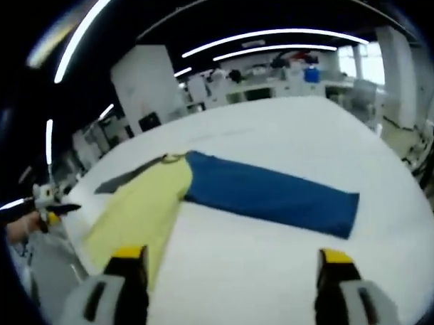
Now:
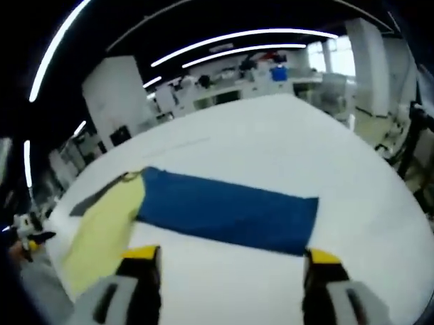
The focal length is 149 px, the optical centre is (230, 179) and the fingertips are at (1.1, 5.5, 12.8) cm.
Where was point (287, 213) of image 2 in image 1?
[331, 204]
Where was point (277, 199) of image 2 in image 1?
[321, 191]
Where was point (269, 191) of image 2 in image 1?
[314, 183]
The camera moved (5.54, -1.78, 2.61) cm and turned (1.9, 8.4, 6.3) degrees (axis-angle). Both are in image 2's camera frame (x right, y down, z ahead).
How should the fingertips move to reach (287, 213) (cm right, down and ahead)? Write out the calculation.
In image 1: (331, 204)
Lens distortion: too large to triangulate
Depth: about 18.2 cm
Right of the camera: about 7.4 cm
Down from the camera: about 4.4 cm
Offset = (right, down, depth) - fingertips = (7.4, 4.4, 18.2) - (1.1, 5.5, 12.8) = (6.3, -1.1, 5.4) cm
Between the fingers? no
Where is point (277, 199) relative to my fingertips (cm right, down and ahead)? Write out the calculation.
In image 1: (321, 191)
Lens distortion: too large to triangulate
Depth: about 20.6 cm
Right of the camera: about 6.7 cm
Down from the camera: about 2.8 cm
Offset = (right, down, depth) - fingertips = (6.7, 2.8, 20.6) - (1.1, 5.5, 12.8) = (5.6, -2.7, 7.8) cm
Between the fingers? no
